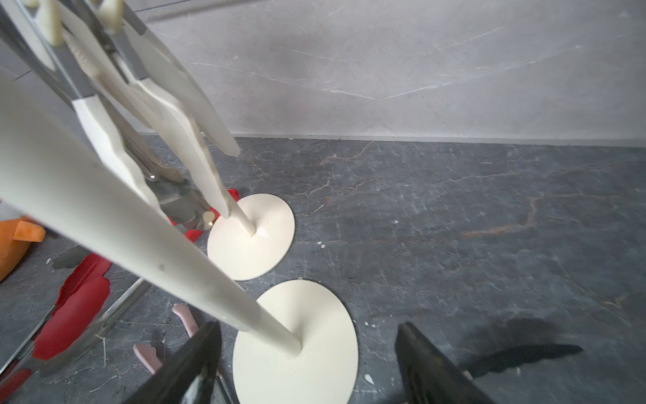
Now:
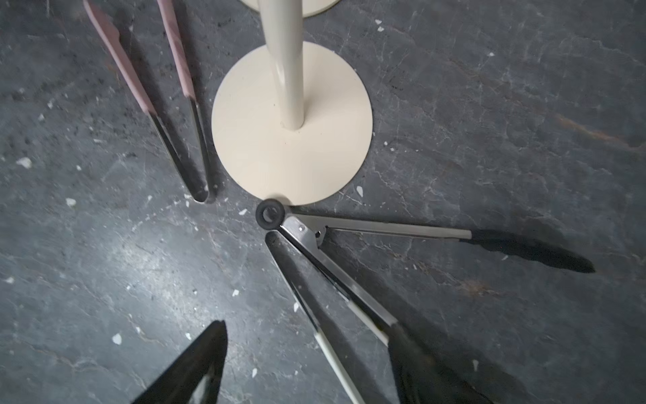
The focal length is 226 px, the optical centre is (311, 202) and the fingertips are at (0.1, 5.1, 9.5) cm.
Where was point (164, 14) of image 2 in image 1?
[184, 319]
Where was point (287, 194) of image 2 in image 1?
out of view
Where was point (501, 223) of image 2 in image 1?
[490, 339]
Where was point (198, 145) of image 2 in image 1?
out of view
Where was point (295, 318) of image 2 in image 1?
out of view
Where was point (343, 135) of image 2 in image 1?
[333, 337]
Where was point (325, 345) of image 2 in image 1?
out of view
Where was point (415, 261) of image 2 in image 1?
out of view
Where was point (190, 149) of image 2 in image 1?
out of view
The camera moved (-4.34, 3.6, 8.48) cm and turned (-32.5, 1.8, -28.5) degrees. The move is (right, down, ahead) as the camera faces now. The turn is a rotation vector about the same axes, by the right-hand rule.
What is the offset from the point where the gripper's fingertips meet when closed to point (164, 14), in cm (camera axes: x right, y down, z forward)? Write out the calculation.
Match in image 1: (184, 319)
Lens distortion: small, but non-square pixels can throw off triangulation
Depth ≈ 19.4 cm
Right of the camera ≈ -12.6 cm
Down from the camera ≈ -15.0 cm
From the fingertips = (right, down, depth) - fingertips = (-12.6, -15.0, 19.4) - (0.1, 5.1, 9.5) = (-12.7, -20.1, 9.9) cm
Would the fingertips close on that exact spot? no
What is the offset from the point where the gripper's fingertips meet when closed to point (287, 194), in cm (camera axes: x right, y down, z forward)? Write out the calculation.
Match in image 1: out of view, so can't triangulate
Depth ≈ 18.8 cm
Right of the camera = (x - centre x) × depth / focal length = (287 - 311) × 18.8 / 226 = -2.0 cm
Down from the camera = (y - centre y) × depth / focal length = (194 - 202) × 18.8 / 226 = -0.7 cm
From the fingertips = (right, down, depth) - fingertips = (-2.0, -0.7, 18.8) - (0.1, 5.1, 9.5) = (-2.1, -5.8, 9.3) cm
Would the fingertips close on that exact spot? no
